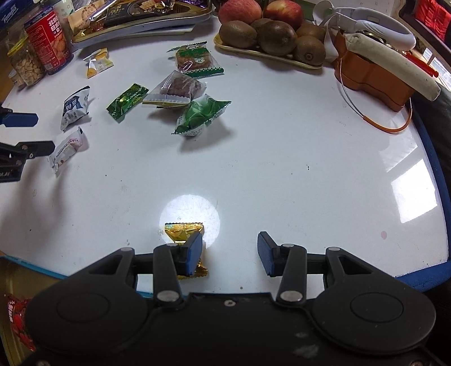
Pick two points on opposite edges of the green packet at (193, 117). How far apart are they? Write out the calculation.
Physical size ≈ 5.5 cm
Opposite edges: (175, 134), (215, 99)
Size in pixels = sqrt((215 - 175)^2 + (134 - 99)^2) = 53 px
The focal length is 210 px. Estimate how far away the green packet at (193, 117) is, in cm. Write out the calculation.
Distance from the camera = focal length * physical size / size in pixels = 210 * 5.5 / 53 = 21.8 cm
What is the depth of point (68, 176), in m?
0.203
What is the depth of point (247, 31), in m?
0.263
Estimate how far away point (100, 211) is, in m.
0.191
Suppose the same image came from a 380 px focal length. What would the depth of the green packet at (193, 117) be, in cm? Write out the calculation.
Distance from the camera = focal length * physical size / size in pixels = 380 * 5.5 / 53 = 39.4 cm
